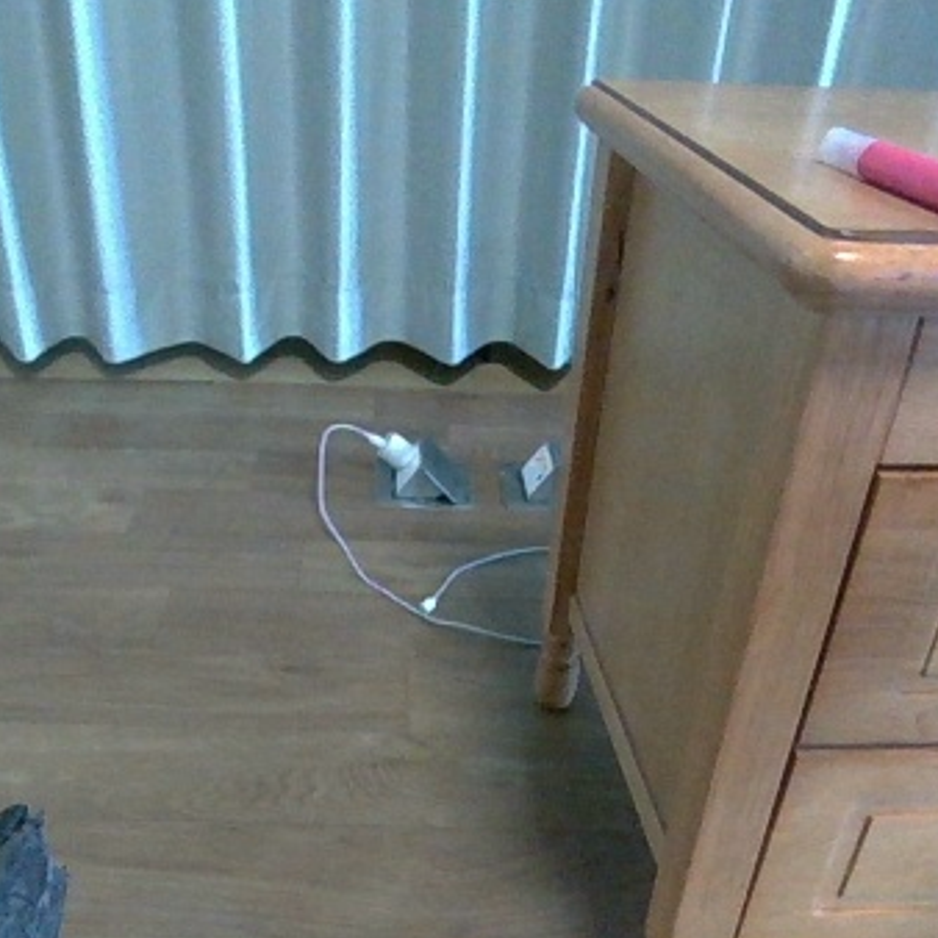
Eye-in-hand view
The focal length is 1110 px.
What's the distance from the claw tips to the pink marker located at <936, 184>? Approximately 0.419 m.
